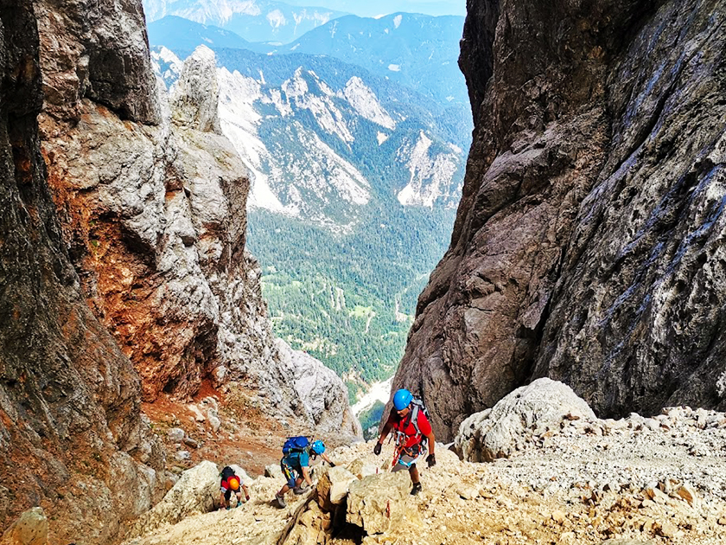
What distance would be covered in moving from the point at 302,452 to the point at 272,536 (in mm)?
3180

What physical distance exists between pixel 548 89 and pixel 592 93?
113 inches

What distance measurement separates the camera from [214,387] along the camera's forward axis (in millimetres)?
29696

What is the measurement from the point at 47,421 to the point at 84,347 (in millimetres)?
3784

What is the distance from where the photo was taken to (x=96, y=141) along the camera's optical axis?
918 inches

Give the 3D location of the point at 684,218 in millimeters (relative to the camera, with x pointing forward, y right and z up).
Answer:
(14309, 8922, 1494)

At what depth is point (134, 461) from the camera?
627 inches

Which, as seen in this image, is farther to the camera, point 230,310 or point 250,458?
point 230,310

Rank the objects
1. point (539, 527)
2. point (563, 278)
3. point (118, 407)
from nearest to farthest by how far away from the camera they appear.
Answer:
point (539, 527), point (118, 407), point (563, 278)

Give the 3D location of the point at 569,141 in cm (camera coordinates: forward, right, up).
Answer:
(2482, 987, 623)

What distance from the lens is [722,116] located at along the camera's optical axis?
50.1ft

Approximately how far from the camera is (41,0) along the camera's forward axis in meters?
21.4

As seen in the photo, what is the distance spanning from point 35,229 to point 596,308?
16.3m

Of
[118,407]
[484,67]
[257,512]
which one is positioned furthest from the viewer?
[484,67]

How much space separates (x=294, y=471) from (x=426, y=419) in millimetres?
4409

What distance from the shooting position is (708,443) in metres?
9.53

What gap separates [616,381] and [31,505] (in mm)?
13734

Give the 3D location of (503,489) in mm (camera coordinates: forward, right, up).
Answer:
(9638, 2575, -3955)

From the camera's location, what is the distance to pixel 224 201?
3089 cm

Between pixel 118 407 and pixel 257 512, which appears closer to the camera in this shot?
pixel 257 512

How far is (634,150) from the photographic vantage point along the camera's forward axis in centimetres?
1983

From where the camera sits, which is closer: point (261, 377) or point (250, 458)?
point (250, 458)

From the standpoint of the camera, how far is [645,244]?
15769 mm
